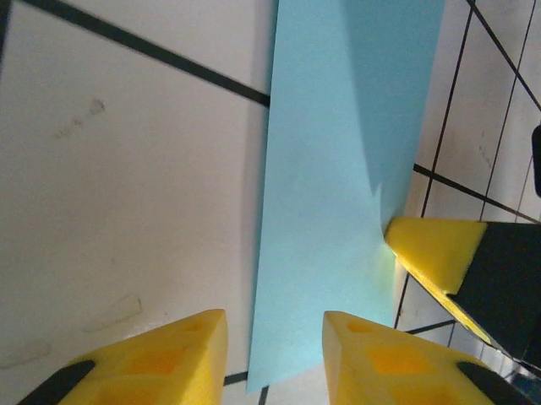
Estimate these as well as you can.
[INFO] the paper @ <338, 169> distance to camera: 0.139 m
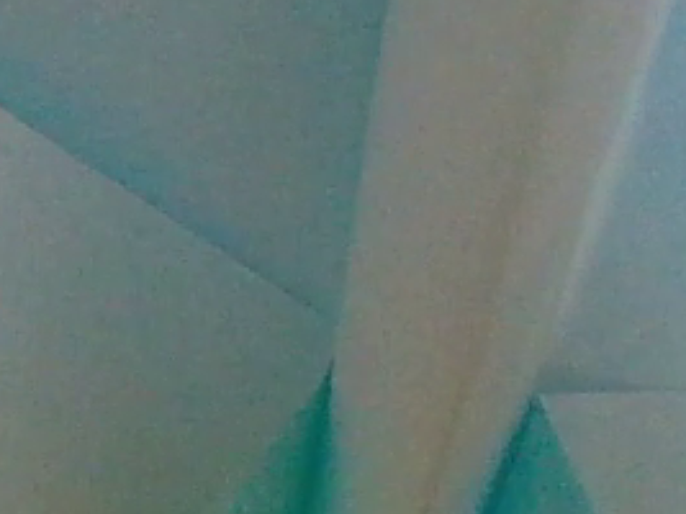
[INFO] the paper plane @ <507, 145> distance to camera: 0.097 m
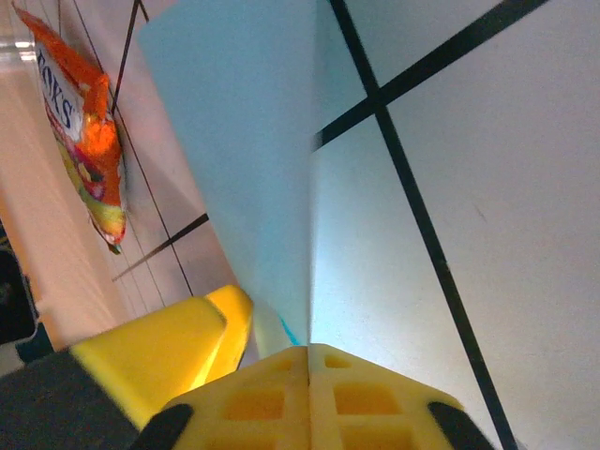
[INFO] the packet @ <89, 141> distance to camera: 0.240 m
